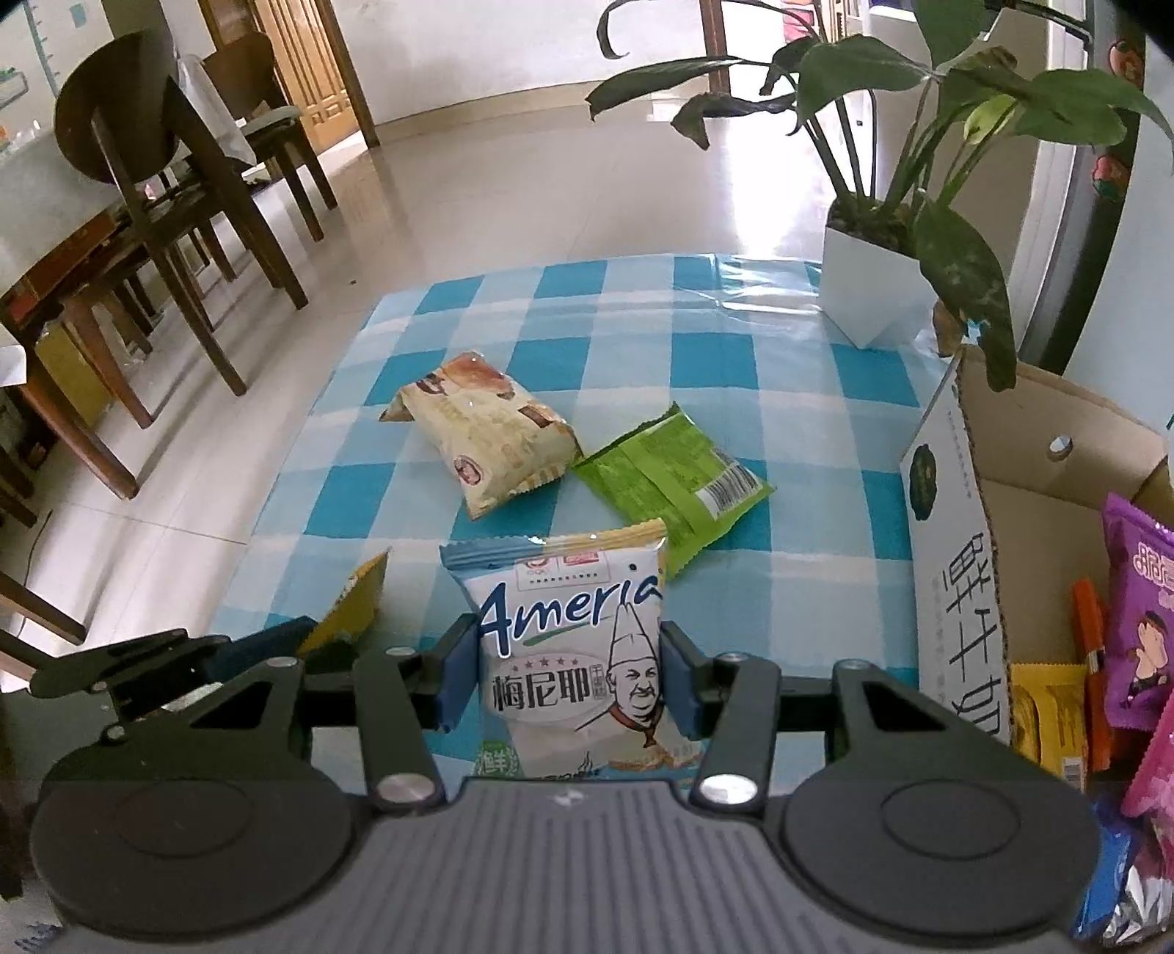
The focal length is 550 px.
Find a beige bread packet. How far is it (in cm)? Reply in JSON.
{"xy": [485, 434], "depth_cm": 26.7}
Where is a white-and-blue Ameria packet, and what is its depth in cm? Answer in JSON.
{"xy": [569, 639], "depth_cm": 13.0}
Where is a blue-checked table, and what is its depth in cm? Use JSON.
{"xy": [646, 323], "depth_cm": 36.4}
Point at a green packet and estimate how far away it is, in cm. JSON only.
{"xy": [672, 474], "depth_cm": 26.2}
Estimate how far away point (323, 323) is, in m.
1.08
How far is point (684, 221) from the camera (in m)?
1.11
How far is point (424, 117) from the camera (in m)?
2.12
